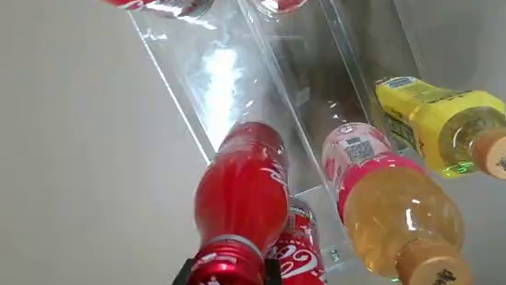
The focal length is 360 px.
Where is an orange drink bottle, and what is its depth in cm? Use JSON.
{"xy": [399, 213], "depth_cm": 20.2}
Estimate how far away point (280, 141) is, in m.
0.270
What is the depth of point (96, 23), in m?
0.424
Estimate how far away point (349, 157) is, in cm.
28.0
